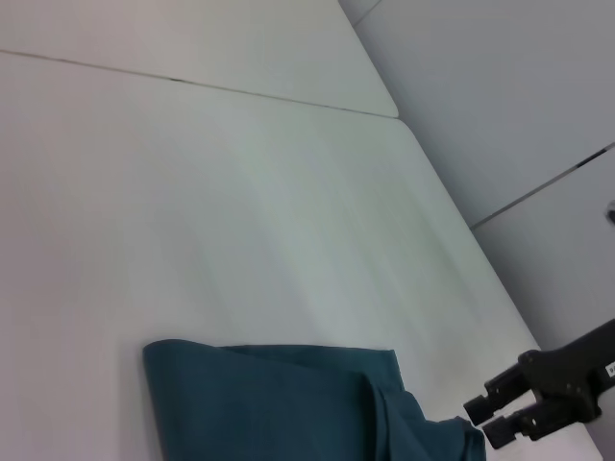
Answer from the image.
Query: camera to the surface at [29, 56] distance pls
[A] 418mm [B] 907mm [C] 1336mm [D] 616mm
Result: [A]
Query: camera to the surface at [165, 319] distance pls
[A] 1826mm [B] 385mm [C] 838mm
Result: [B]
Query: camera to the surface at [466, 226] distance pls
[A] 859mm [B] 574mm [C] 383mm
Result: [A]
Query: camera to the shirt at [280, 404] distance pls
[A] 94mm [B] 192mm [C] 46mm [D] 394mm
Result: [D]
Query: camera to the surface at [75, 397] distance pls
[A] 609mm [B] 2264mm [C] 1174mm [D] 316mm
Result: [D]
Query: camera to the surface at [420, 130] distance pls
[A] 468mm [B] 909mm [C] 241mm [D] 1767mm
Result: [B]
